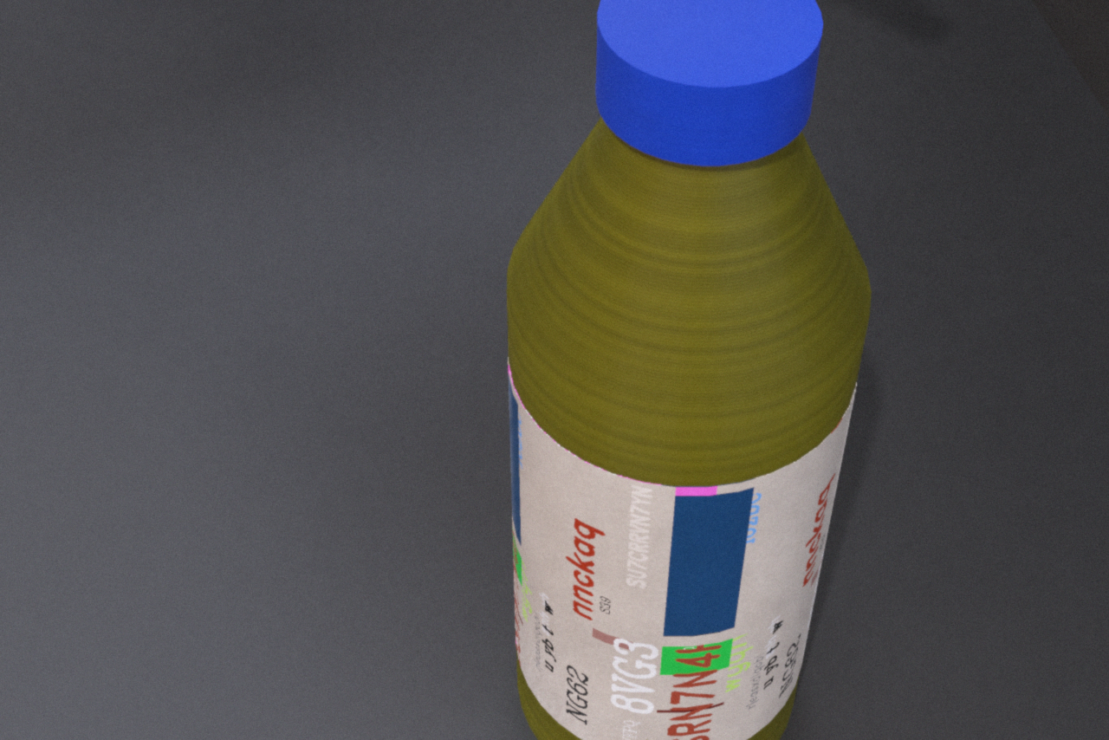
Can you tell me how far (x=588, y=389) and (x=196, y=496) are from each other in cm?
15.6

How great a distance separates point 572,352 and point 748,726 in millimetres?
101

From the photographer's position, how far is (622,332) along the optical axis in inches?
9.36

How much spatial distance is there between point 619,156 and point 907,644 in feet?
0.511

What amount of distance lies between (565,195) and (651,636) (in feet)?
0.264

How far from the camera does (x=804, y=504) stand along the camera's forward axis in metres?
0.266

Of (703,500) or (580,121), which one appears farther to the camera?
(580,121)

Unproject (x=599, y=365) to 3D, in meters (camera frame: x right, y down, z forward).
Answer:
(0.006, -0.001, 0.241)

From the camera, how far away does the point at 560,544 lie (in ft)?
0.901

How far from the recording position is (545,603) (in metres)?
0.292

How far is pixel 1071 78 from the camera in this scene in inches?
18.72

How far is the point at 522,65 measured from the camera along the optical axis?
0.479 m

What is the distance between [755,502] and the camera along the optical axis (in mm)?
257

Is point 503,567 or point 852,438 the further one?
point 852,438

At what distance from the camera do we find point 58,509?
36.9 cm

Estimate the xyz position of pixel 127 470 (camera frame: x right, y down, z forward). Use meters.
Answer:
(-0.096, 0.022, 0.377)

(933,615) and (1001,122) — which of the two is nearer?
(933,615)
